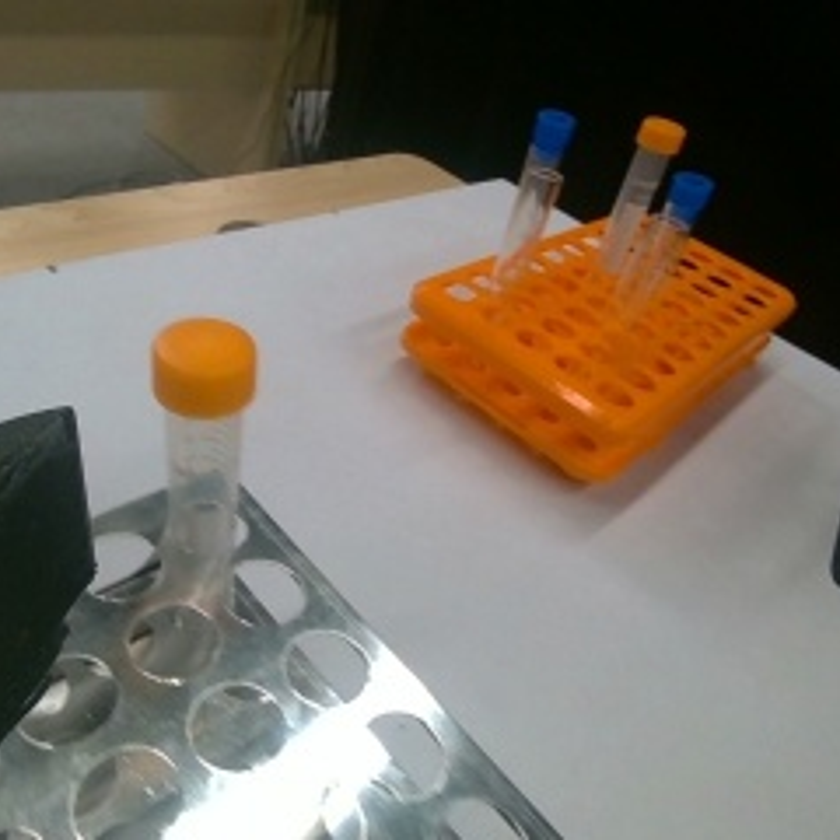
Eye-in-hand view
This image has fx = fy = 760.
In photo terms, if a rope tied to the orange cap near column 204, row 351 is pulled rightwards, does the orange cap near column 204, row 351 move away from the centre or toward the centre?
toward the centre
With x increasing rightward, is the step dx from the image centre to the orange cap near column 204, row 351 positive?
no
